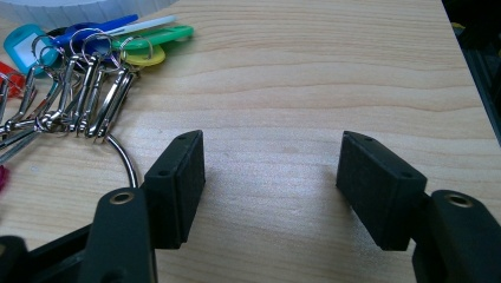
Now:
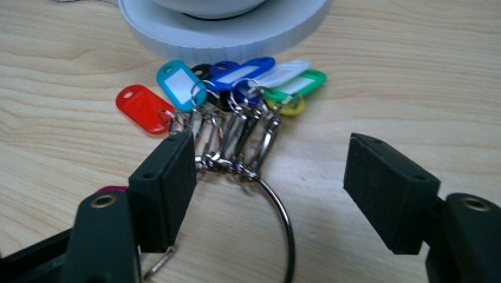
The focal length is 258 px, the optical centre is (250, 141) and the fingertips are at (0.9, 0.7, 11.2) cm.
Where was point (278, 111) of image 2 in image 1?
[128, 63]
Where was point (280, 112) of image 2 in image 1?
[129, 63]
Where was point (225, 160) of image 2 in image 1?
[66, 119]
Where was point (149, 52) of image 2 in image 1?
[2, 19]
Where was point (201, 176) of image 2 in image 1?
[44, 141]
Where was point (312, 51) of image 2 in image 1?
[186, 10]
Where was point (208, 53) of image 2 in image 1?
[64, 14]
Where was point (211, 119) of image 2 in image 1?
[61, 80]
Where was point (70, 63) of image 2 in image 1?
out of view
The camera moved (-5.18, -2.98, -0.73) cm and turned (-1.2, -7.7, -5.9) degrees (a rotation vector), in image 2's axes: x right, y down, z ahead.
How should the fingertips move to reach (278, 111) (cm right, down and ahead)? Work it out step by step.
In image 1: (128, 63)
Lens distortion: small
Without the rotation = (128, 63) rotated by (1.2, 7.7, 5.9) degrees = (176, 51)
Disparity in x = 176 - 278 = -102 px
Pixels from centre = 176 - 250 = -74 px
Depth = (focal length × move right - pixels from centre × move ahead) / disparity = (258 × (-5.18) - (-74) × (-0.73)) / (-102) = (-1336.44 - 54.02) / (-102) = -1390.46 / (-102) = 13.6 cm
Right of the camera = (x - centre x) × depth / focal length = (278 - 250) × 13.6 / 258 = 1.5 cm
Down from the camera = (y - centre y) × depth / focal length = (111 - 141) × 13.6 / 258 = -1.6 cm
Offset = (right, down, depth) - fingertips = (1.5, -1.6, 13.6) - (0.9, 0.7, 11.2) = (0.6, -2.3, 2.4) cm
Would the fingertips close on that exact spot? no
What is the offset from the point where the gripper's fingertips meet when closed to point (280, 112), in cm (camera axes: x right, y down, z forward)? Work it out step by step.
In image 1: (129, 63)
Lens distortion: small
Without the rotation = (129, 63) rotated by (1.2, 7.7, 5.9) degrees = (177, 51)
Disparity in x = 177 - 280 = -103 px
Pixels from centre = 177 - 250 = -73 px
Depth = (focal length × move right - pixels from centre × move ahead) / disparity = (258 × (-5.18) - (-73) × (-0.73)) / (-103) = (-1336.44 - 53.29) / (-103) = -1389.73 / (-103) = 13.5 cm
Right of the camera = (x - centre x) × depth / focal length = (280 - 250) × 13.5 / 258 = 1.6 cm
Down from the camera = (y - centre y) × depth / focal length = (112 - 141) × 13.5 / 258 = -1.5 cm
Offset = (right, down, depth) - fingertips = (1.6, -1.5, 13.5) - (0.9, 0.7, 11.2) = (0.7, -2.2, 2.3) cm
Would the fingertips close on that exact spot? no
